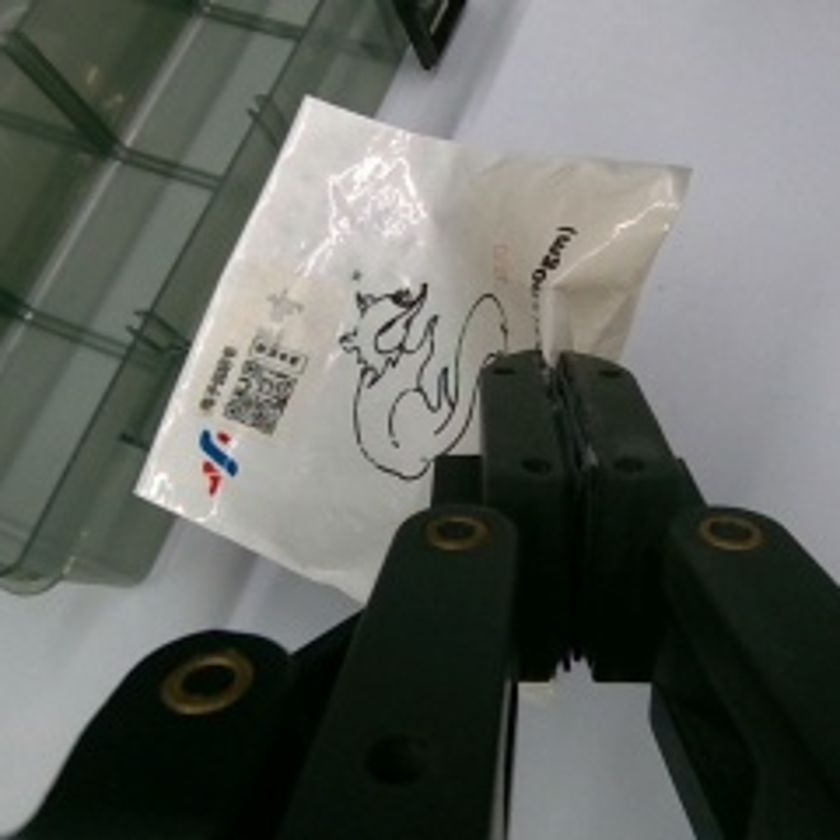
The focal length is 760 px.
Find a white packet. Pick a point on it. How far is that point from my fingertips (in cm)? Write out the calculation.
Where the fingertips would meet: pixel (573, 463), depth ≈ 11.2 cm
White packet: pixel (411, 358), depth ≈ 10.9 cm
Forward = object depth - fingertip depth = 10.9 - 11.2 = -0.3 cm
Right of the fingertips ≈ -2.4 cm
Down from the fingertips ≈ -1.5 cm
Total distance = sqrt(forward^2 + right^2 + down^2) = sqrt((-0.3)^2 + (-2.4)^2 + (-1.5)^2) = 2.8 cm
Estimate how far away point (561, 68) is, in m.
0.191
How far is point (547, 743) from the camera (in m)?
0.145
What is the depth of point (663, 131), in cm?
18.3
